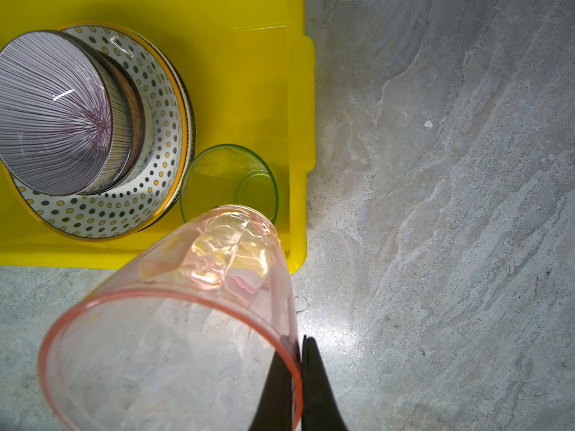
1. Is the surface at x=422, y=276 nearer than 150 millimetres to the camera or not?
No
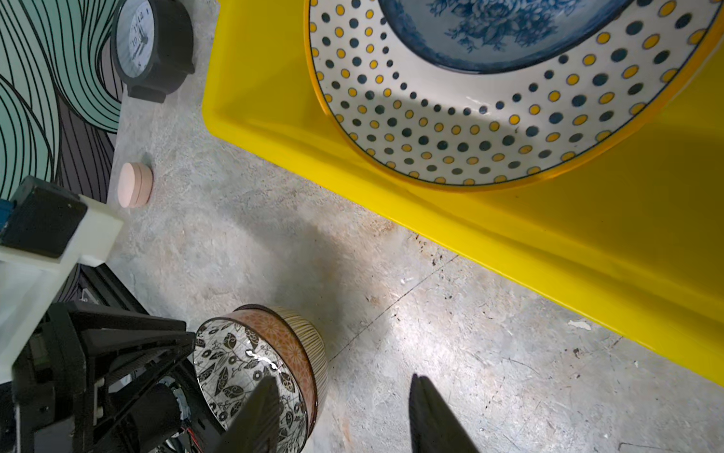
2. Is the surface at x=274, y=84 nearer than 500 millimetres to the camera or not?
Yes
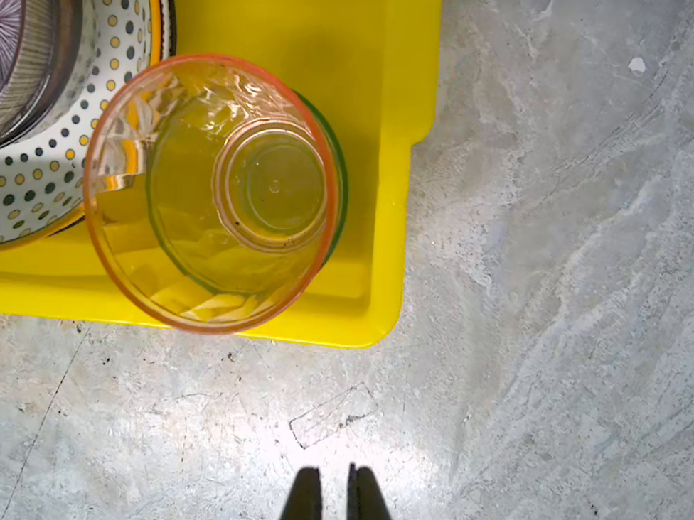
3. Is the surface at x=678, y=126 nearer than 400 millimetres to the camera or not?
Yes
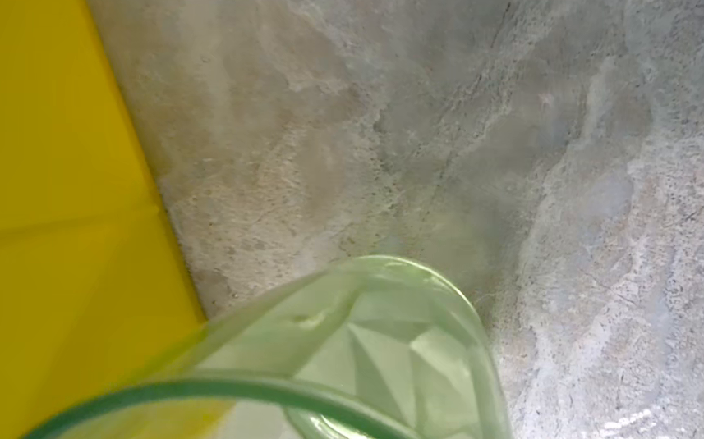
4. Is the surface at x=132, y=312 nearer than 300 millimetres to the camera or not?
Yes
